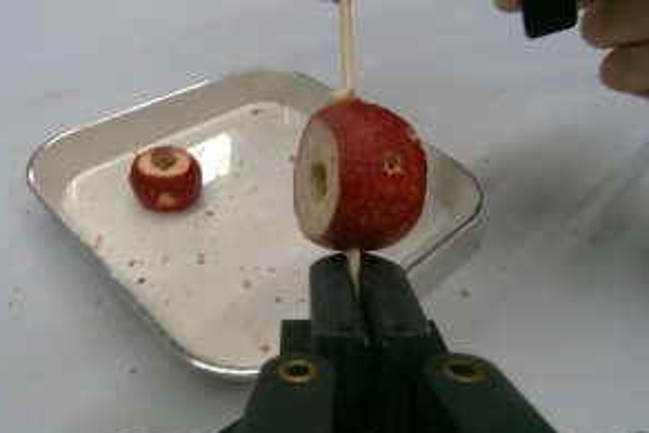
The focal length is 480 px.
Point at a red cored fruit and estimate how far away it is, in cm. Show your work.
Pixel: (358, 174)
Edge pixels: (360, 101), (360, 249)
Apparent size = 249 - 101 = 148 px
Actual size ~ 2.6 cm
Depth = focal length * actual size / apparent size = 480 * 2.6 / 148 = 8.4 cm
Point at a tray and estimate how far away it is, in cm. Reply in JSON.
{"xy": [210, 263], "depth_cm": 18.7}
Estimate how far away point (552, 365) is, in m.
0.17
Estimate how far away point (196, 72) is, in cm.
29.3
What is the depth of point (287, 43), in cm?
33.1
